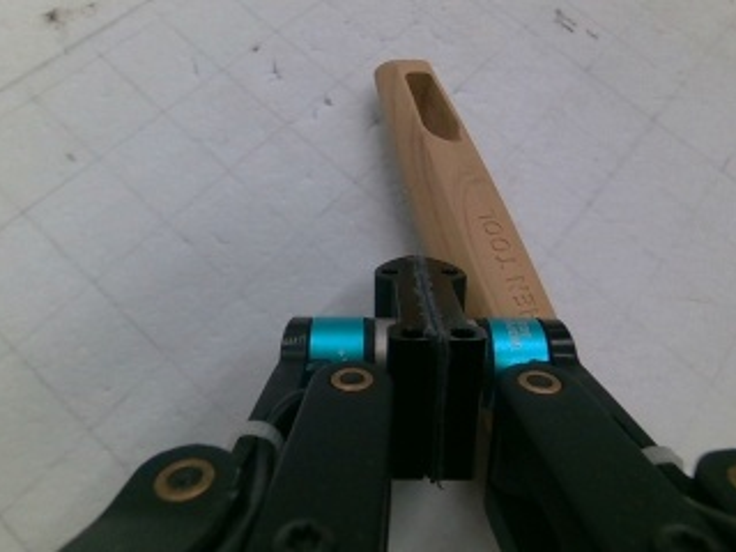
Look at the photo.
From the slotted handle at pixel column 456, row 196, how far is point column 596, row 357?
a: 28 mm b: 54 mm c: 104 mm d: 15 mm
b
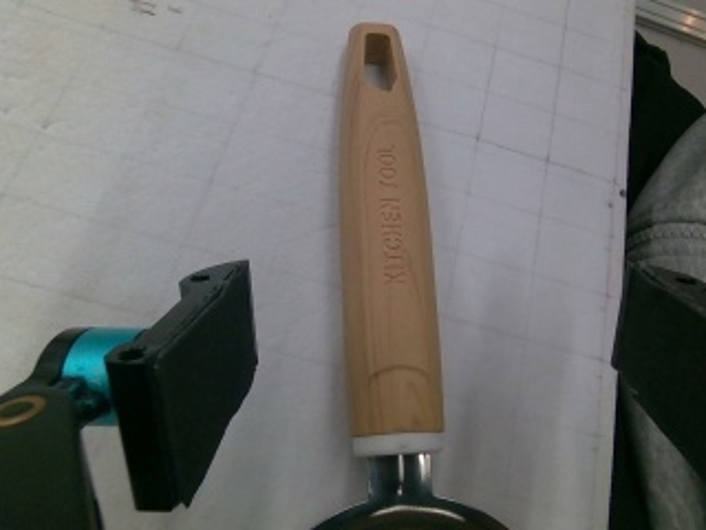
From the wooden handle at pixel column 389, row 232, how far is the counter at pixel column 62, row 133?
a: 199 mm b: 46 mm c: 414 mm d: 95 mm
d
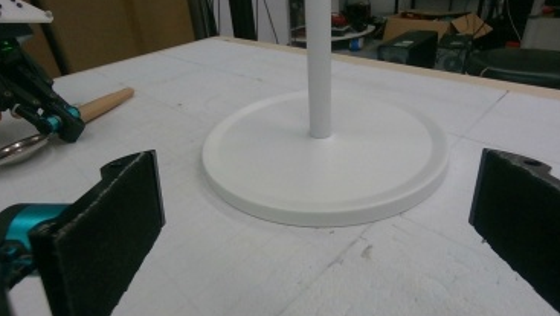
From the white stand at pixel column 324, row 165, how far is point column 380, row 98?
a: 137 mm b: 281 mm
a
